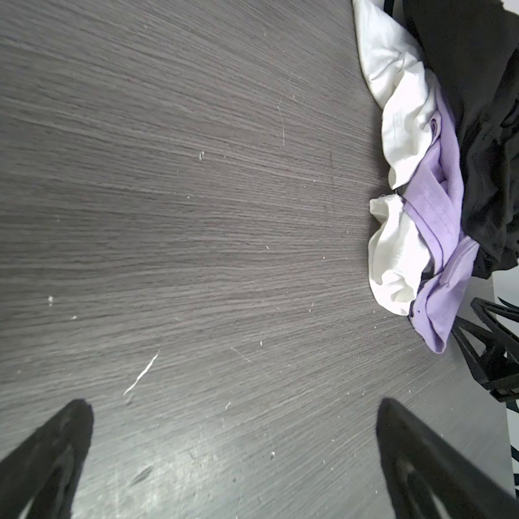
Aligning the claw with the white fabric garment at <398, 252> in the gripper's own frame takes 16.1 cm right and 3.5 cm down.
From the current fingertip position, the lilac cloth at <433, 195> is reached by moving 21.0 cm right, 0.3 cm up and 22.4 cm forward.
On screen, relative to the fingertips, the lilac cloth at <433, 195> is higher.
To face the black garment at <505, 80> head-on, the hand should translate 30.2 cm right and 10.0 cm up.
